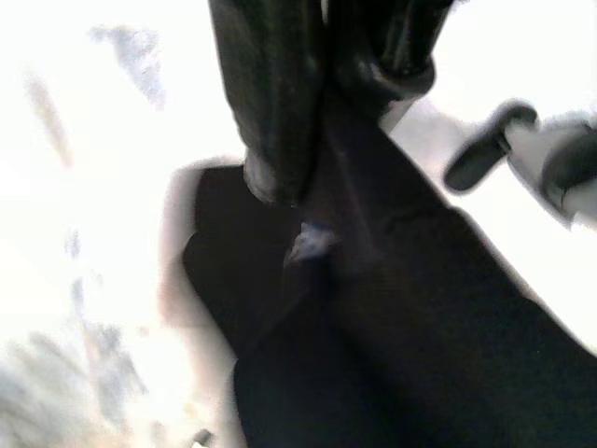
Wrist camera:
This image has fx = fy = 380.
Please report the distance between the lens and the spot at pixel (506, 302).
6.0 cm.
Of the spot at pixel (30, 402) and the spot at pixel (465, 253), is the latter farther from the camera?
No.
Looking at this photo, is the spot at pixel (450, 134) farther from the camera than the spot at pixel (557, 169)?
Yes.
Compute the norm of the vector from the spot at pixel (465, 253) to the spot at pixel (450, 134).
65.9 cm.
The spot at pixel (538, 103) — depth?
67.6 cm.
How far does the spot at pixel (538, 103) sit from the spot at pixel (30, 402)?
124.5 cm.
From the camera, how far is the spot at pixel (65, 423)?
87.7 cm.
